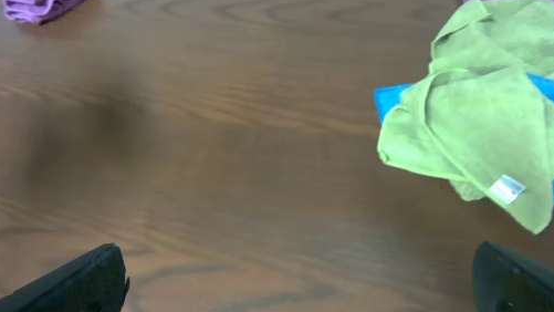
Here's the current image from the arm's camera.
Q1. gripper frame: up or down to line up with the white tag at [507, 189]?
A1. down

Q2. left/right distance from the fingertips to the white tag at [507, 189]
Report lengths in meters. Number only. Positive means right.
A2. +0.199

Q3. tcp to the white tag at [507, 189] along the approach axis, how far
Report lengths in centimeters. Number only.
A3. 21.3

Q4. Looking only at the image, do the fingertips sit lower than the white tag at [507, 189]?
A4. yes

